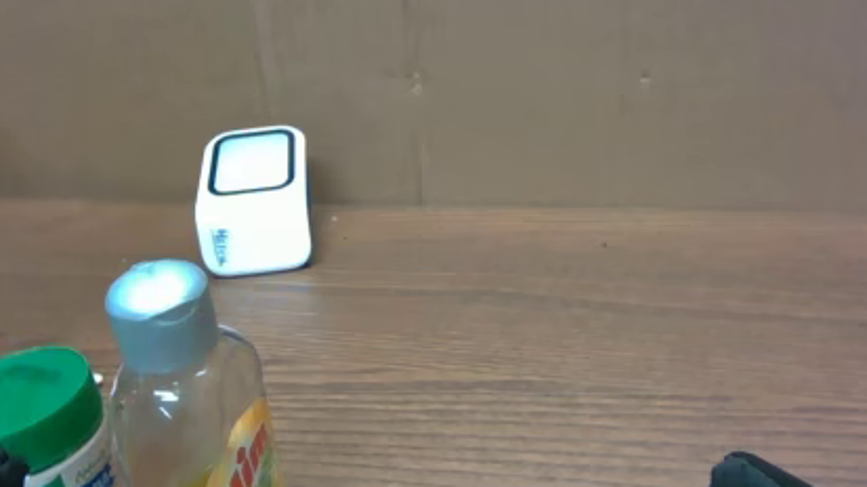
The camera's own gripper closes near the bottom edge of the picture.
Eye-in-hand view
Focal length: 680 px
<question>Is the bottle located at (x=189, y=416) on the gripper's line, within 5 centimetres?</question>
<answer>Nope.</answer>
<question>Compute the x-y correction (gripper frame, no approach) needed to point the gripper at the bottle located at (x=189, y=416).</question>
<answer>6.1 centimetres to the left / 6.9 centimetres down.</answer>
